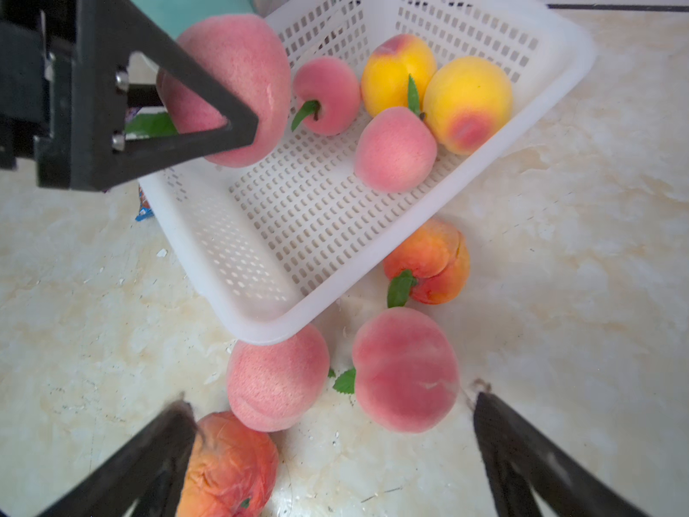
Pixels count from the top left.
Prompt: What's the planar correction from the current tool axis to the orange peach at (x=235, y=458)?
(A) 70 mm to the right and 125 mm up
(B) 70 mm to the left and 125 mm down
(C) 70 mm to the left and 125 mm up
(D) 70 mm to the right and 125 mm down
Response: B

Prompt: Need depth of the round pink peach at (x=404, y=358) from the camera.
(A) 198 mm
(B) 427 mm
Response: A

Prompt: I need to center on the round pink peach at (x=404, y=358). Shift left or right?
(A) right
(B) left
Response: A

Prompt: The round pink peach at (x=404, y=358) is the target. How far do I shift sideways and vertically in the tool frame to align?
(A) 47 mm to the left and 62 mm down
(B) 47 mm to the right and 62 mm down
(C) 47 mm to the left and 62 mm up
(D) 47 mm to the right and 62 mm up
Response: B

